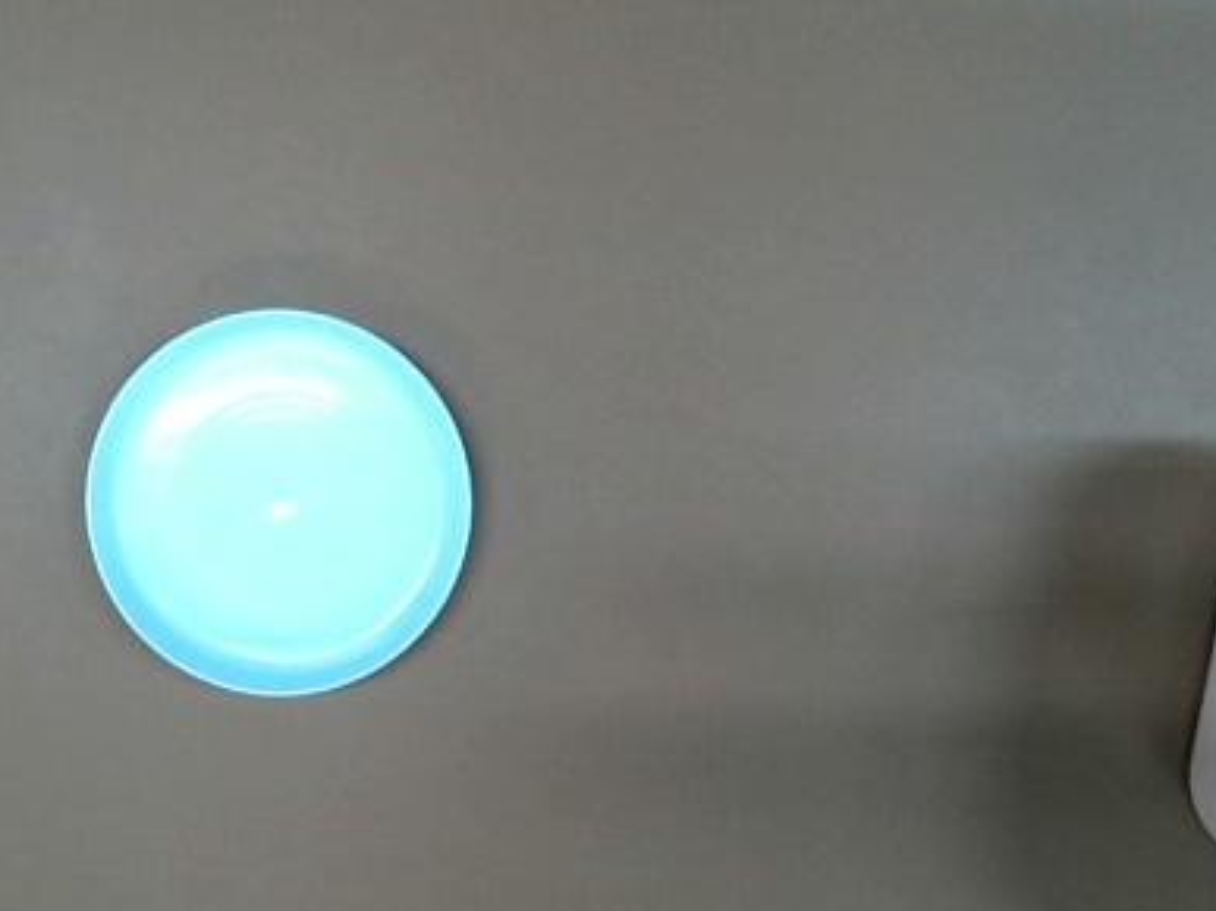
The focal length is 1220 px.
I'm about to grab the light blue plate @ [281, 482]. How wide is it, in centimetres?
18.5 cm
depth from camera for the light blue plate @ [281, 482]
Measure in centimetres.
59.5 cm
